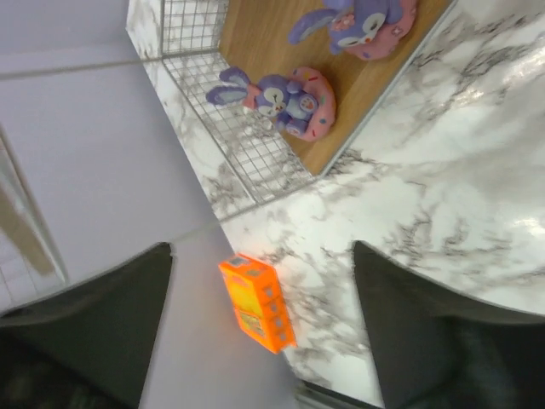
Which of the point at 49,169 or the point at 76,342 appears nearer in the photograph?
the point at 76,342

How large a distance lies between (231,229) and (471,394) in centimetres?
51.9

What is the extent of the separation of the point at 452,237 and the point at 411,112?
0.100 metres

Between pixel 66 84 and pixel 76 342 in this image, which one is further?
pixel 66 84

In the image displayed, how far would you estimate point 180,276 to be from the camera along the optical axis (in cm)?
57.3

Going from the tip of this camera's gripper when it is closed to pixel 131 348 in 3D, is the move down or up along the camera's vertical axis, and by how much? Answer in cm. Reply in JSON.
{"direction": "down", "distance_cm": 2.6}

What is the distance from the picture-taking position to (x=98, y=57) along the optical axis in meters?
0.602

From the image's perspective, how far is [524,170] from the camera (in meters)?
0.201

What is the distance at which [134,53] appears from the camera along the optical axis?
63.4cm

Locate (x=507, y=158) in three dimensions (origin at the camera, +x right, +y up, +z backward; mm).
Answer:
(145, 30, -206)

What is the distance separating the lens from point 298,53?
0.288m

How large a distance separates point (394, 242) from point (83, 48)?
0.623m

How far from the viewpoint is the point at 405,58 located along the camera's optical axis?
0.223m

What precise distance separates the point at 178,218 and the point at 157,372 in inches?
9.89

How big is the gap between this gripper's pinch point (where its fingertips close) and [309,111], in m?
0.153

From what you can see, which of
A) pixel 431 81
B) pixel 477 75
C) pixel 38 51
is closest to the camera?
pixel 477 75

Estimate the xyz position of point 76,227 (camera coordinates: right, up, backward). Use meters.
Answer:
(-0.309, -0.034, -0.516)

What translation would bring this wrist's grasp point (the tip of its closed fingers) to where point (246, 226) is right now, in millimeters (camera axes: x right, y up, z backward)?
(-38, -11, -372)

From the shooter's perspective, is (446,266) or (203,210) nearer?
(446,266)

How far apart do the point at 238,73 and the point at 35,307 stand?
0.222 metres

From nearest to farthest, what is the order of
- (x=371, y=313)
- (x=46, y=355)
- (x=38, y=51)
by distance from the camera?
(x=46, y=355), (x=371, y=313), (x=38, y=51)

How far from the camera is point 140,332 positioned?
11.4 centimetres

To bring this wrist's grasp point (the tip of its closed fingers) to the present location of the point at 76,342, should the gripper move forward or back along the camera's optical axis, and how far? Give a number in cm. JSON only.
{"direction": "back", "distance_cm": 7.1}

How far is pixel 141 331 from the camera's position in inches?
4.50

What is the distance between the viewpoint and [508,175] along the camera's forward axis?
0.209 metres

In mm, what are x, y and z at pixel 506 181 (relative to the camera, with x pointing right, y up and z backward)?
(148, 16, -212)

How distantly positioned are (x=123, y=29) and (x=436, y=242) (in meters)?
0.637
